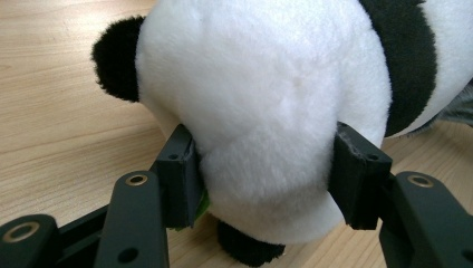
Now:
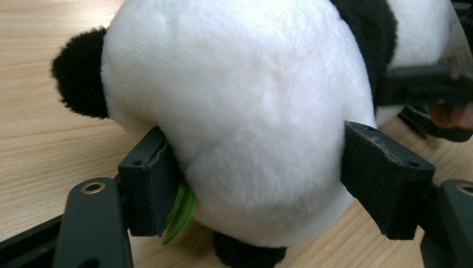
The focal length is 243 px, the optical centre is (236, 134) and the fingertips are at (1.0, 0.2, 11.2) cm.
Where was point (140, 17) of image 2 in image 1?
[175, 11]
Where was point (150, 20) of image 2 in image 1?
[184, 16]
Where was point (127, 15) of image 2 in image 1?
[165, 8]
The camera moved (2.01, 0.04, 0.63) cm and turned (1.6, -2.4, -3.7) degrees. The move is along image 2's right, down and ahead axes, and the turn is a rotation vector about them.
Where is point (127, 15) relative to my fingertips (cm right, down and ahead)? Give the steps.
Match in image 1: (165, 8)
Lens distortion: small
Without the rotation = (165, 8) rotated by (-1.6, 2.4, 3.7) degrees = (185, 14)
Disparity in x = 185 - 127 = 58 px
Pixels from centre = 185 - 236 = -51 px
Depth = (focal length * move right - pixels from centre * move ahead) / disparity = (243 * 2.01 - (-51) * 0.63) / 58 = (488.43 - (-32.13)) / 58 = 520.56 / 58 = 9.0 cm
Right of the camera = (x - centre x) * depth / focal length = (127 - 236) * 9.0 / 243 = -4.0 cm
Down from the camera = (y - centre y) * depth / focal length = (15 - 134) * 9.0 / 243 = -4.4 cm
From the fingertips = (right, down, depth) - fingertips = (-4.0, -4.4, 9.0) - (1.0, 0.2, 11.2) = (-5.0, -4.6, -2.2) cm
Between the fingers? no
